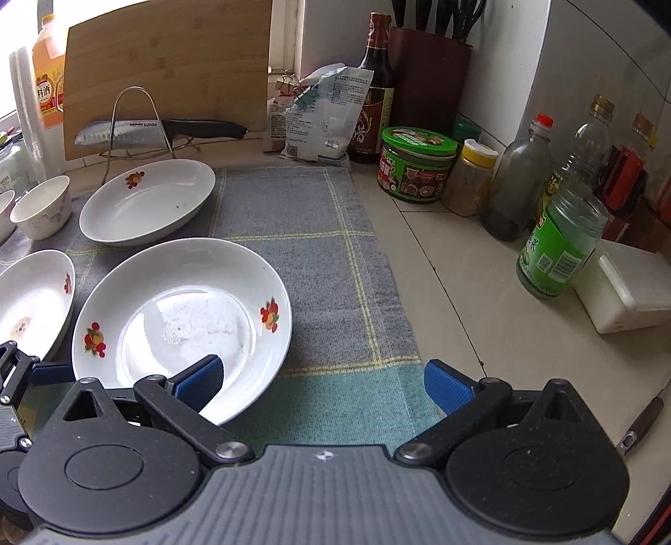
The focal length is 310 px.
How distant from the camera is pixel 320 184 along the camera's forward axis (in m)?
0.406

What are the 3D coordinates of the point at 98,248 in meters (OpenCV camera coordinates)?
(-0.270, -0.043, 0.296)

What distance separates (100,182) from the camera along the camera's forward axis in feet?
1.318

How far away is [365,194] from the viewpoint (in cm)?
40.4

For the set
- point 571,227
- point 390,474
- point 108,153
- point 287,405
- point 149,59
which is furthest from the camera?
point 108,153

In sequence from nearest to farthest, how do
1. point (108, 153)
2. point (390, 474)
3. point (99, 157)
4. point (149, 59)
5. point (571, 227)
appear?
point (390, 474)
point (571, 227)
point (149, 59)
point (108, 153)
point (99, 157)

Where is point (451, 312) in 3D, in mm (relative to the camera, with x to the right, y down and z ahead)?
(119, 26, 277)

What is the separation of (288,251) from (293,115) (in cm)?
24.1

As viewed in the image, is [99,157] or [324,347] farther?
[99,157]

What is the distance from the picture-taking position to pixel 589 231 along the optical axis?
0.746ft

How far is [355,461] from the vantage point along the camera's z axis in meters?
0.054

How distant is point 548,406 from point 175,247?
0.287 meters

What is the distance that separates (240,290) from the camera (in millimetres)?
255

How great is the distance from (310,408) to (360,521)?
173mm

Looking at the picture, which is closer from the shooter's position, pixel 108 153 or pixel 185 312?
pixel 185 312

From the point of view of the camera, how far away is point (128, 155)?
0.431 m

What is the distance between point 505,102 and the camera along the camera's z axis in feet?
1.039

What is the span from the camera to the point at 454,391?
10.1 cm

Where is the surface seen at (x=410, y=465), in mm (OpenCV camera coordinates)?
(17, 36, 53)

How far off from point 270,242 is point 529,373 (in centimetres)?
29.5

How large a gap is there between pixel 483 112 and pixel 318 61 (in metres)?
0.282

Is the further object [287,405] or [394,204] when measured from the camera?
[394,204]

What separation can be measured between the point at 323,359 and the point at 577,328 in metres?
0.313
